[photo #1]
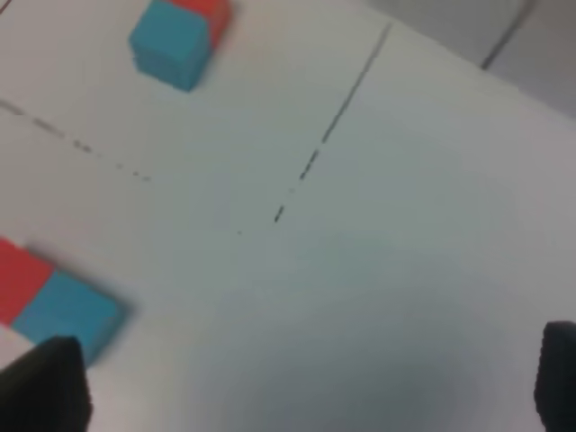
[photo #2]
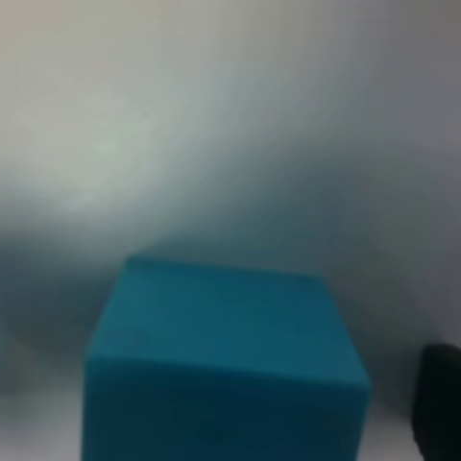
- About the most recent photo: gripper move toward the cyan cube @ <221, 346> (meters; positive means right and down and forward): (+0.007, -0.021, -0.021)
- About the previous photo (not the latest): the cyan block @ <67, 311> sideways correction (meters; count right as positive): -0.122
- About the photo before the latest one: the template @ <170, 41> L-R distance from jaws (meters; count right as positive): -0.075
